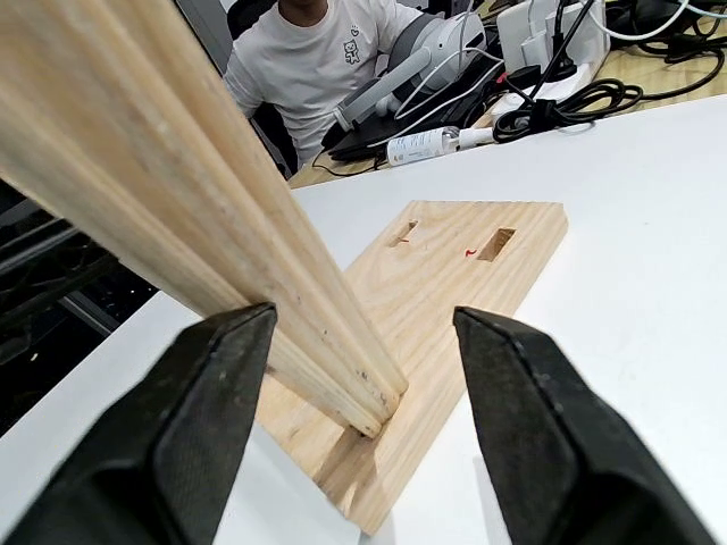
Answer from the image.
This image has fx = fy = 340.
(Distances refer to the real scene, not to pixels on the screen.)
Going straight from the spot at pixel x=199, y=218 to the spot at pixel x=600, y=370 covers 0.19 m.
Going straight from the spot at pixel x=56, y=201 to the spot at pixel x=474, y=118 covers 0.54 m.
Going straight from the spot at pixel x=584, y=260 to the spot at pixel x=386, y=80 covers 0.52 m.
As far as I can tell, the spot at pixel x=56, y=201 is 0.07 m from the camera.
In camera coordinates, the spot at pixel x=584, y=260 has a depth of 0.23 m.
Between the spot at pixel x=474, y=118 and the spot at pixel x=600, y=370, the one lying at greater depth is the spot at pixel x=474, y=118.
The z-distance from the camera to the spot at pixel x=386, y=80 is 0.61 m.
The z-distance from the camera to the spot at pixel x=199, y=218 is 0.08 m.
